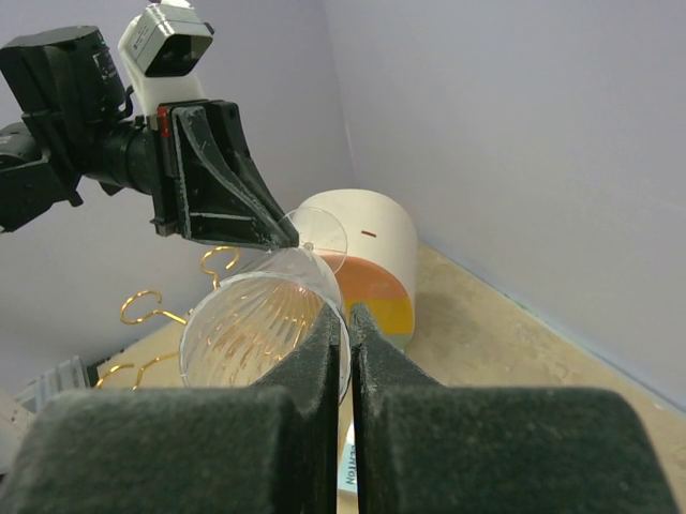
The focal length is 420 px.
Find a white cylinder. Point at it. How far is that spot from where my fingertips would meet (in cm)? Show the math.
Where the fingertips would meet: pixel (346, 307), depth: about 15.0 cm
White cylinder: pixel (377, 275), depth: about 57.4 cm
Forward = object depth - fingertip depth = 57.4 - 15.0 = 42.4 cm
Right of the fingertips: about 3.9 cm
Down from the fingertips: about 0.2 cm
Straight-line distance = sqrt(forward^2 + right^2 + down^2) = sqrt(42.4^2 + 3.9^2 + 0.2^2) = 42.6 cm
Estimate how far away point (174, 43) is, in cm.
27.5
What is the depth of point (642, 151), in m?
0.473
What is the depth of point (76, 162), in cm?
34.7
